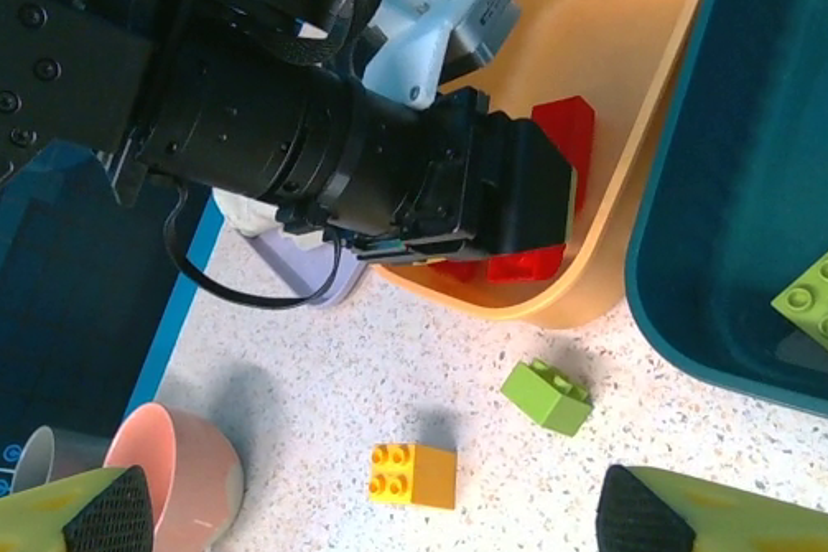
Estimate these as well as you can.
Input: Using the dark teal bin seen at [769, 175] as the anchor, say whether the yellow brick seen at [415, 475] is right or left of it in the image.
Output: Left
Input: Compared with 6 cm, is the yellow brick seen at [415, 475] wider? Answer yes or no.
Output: No
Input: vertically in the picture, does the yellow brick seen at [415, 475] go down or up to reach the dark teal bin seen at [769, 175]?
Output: Up
